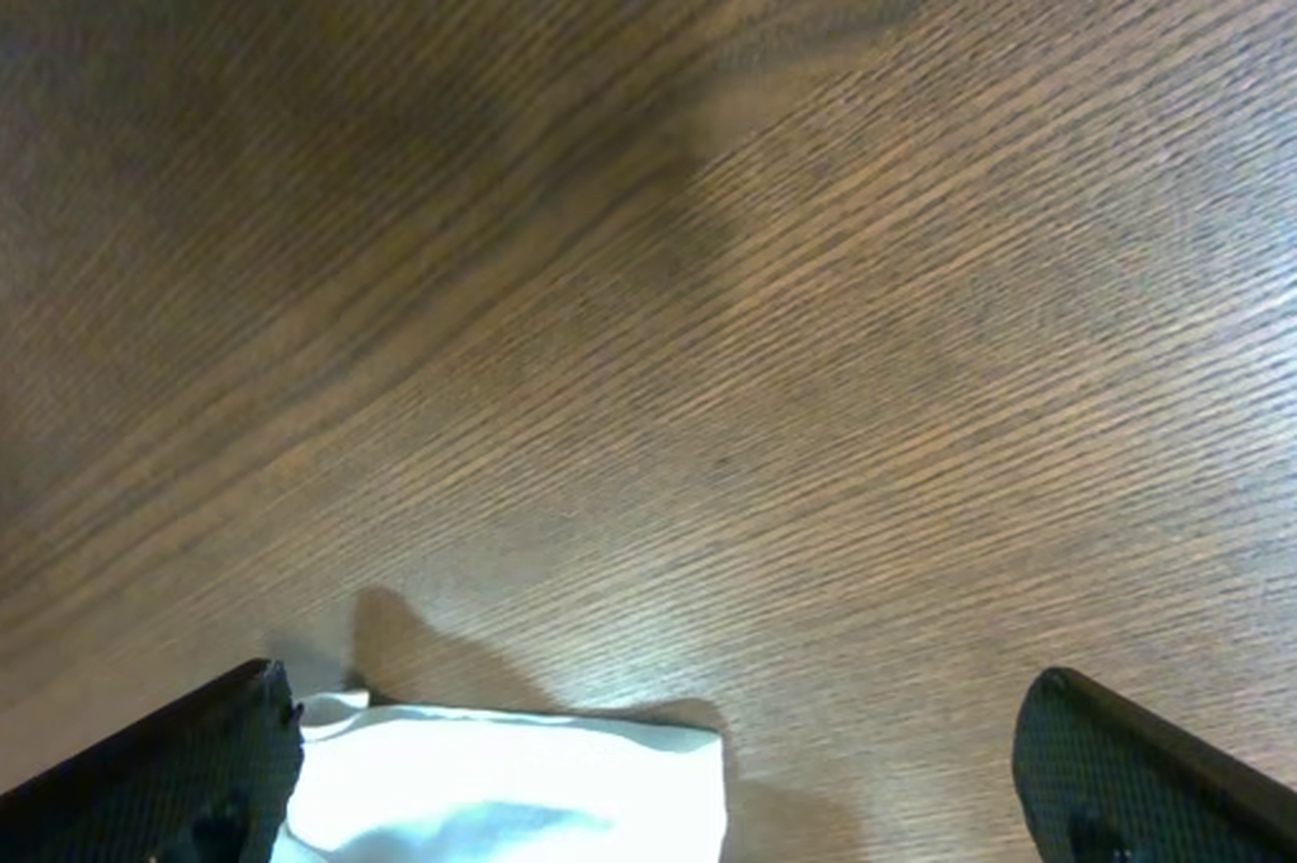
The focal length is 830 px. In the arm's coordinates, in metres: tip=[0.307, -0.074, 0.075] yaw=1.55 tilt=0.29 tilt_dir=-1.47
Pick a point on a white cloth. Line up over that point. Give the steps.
White cloth: at (437, 785)
Going straight down, the gripper lands at: (780, 394)
Gap right in the picture ≈ -0.096 m
Gap up in the picture ≈ -0.146 m
Picture right, in the arm's axes = (cos(yaw), sin(yaw)) = (cos(1.55), sin(1.55)) = (0.021, 1.000)
Picture up, in the arm's axes = (-sin(yaw), cos(yaw)) = (-1.000, 0.021)
Move = gap right · picture right + gap up · picture up = -0.096 · (0.021, 1.000) + (-0.146) · (-1.000, 0.021) = (0.144, -0.099) m
Goal = tip + move = (0.307, -0.074) + (0.144, -0.099) = (0.451, -0.173) m
Distance to move = √(0.144² + (-0.099)²) = 0.175 m
Lined up before the move (within 0.02 m)? 0.175 ≥ 0.02, so no
